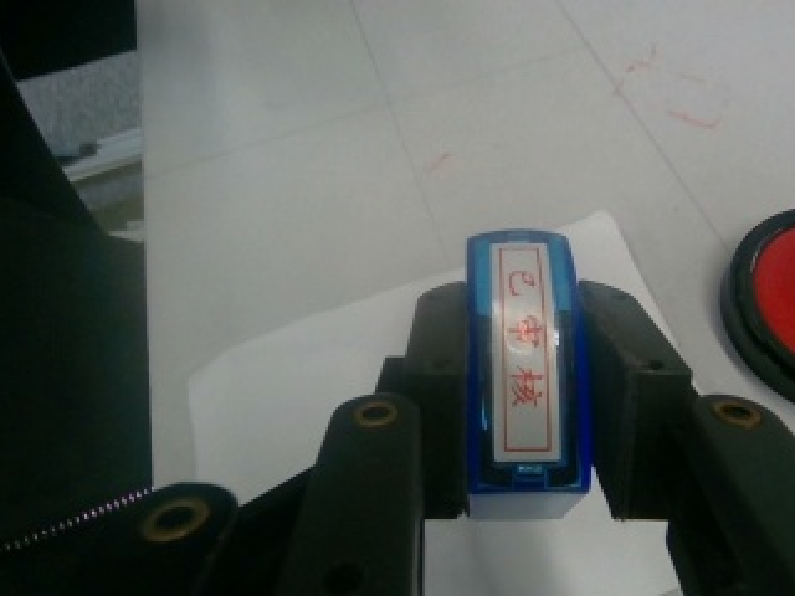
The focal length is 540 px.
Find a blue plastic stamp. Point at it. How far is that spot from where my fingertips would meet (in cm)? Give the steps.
Where the fingertips would meet: pixel (516, 328), depth: about 11.2 cm
Blue plastic stamp: pixel (527, 366), depth: about 8.6 cm
Forward = object depth - fingertip depth = 8.6 - 11.2 = -2.6 cm
Right of the fingertips: about 0.0 cm
Down from the fingertips: about 0.4 cm
Straight-line distance = sqrt(forward^2 + right^2 + down^2) = sqrt((-2.6)^2 + 0.0^2 + 0.4^2) = 2.6 cm
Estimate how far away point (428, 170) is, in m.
0.21
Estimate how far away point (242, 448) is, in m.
0.16
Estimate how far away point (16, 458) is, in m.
0.18
